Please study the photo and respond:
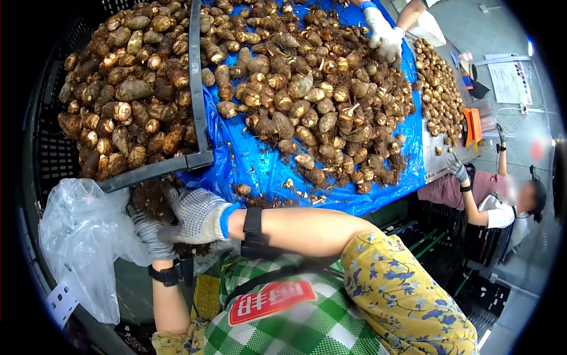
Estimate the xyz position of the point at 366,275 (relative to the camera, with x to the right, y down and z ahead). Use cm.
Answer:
(8.8, 11.0, 17.5)

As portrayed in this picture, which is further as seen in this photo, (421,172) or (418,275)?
(421,172)

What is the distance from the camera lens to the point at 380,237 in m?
0.210

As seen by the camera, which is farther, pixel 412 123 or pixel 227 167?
pixel 412 123

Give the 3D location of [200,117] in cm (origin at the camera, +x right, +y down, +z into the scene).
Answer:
(-10.5, -7.3, 18.6)

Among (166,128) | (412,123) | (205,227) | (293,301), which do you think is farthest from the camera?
(412,123)

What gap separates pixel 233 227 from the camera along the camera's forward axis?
0.243 meters

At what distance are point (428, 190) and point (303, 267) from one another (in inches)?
42.70

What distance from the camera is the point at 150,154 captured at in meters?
0.302

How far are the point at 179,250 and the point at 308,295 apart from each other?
0.277m

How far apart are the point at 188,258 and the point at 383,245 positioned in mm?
337

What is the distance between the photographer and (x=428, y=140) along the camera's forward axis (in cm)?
62.9

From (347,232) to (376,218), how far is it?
5.237 ft

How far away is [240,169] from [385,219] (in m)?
1.700

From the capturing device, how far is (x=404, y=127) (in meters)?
0.567

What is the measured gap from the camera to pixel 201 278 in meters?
1.084

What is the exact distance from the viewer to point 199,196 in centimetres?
26.6

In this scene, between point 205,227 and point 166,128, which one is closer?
point 205,227

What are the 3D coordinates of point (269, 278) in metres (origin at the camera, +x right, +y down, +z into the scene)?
(-0.040, 0.184, 0.302)

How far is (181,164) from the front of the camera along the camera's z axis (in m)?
0.180

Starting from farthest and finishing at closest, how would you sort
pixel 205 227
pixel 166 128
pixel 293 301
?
pixel 166 128
pixel 205 227
pixel 293 301

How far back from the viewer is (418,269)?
0.496 ft

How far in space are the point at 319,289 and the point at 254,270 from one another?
0.542ft
